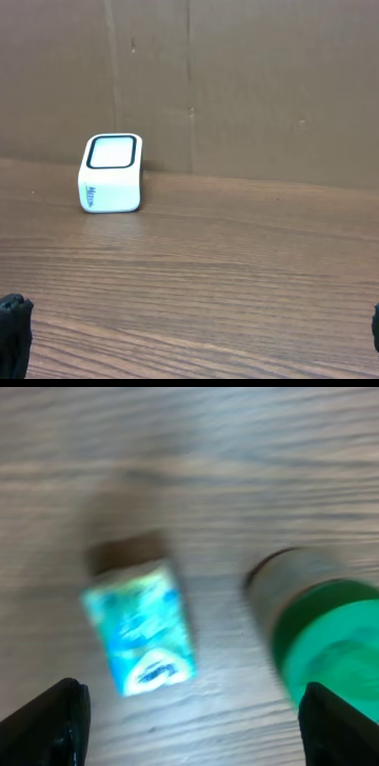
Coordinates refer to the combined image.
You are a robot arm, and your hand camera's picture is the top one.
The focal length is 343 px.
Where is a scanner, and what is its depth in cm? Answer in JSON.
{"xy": [110, 174], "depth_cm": 50.0}
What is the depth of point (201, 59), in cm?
56.8
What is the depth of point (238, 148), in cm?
61.8
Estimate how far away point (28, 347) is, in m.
0.09
